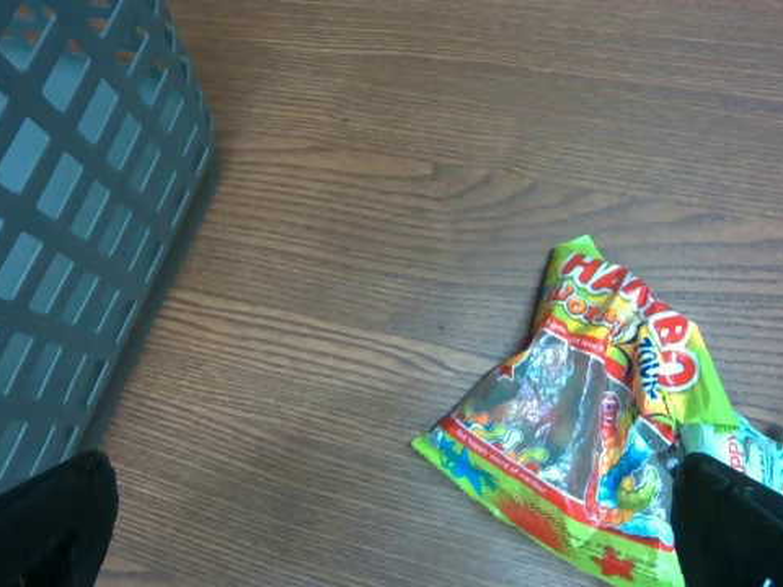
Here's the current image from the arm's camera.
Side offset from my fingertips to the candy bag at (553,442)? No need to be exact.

8 centimetres right

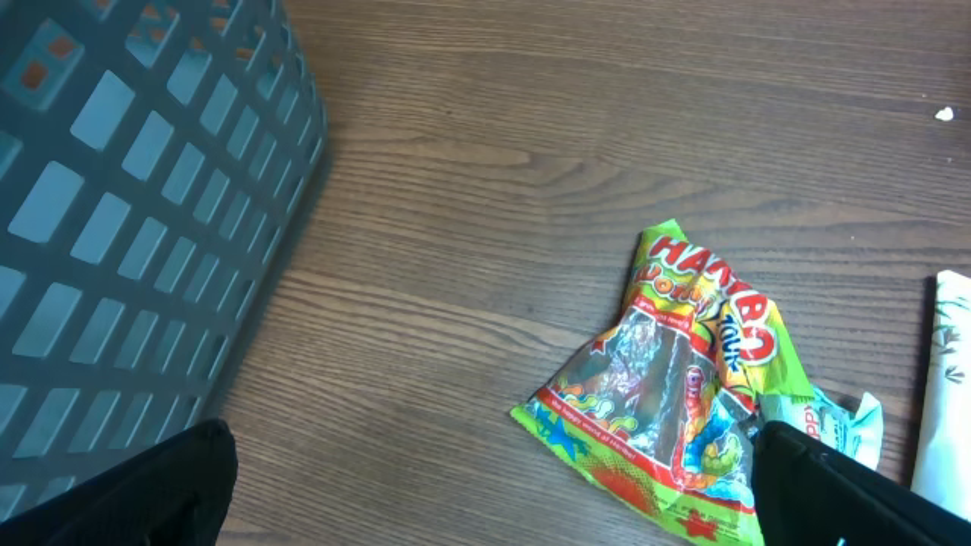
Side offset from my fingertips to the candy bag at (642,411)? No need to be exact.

8 centimetres right

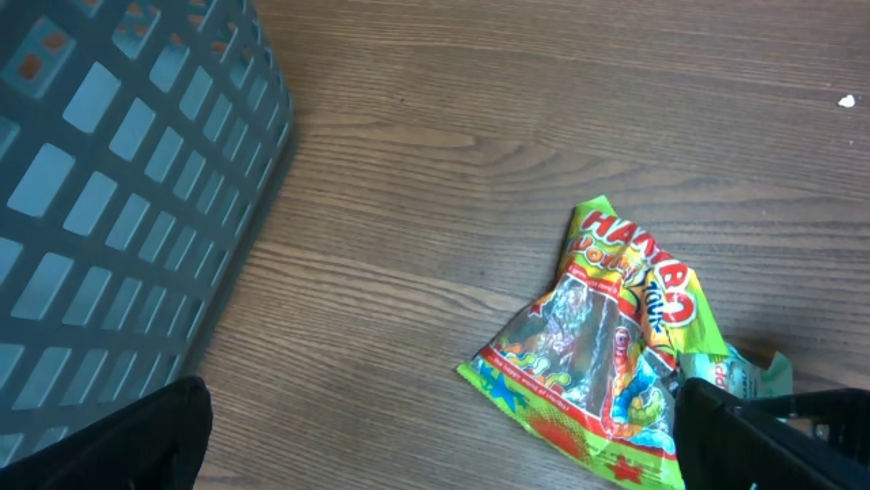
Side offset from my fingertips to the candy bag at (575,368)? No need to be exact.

8 centimetres right

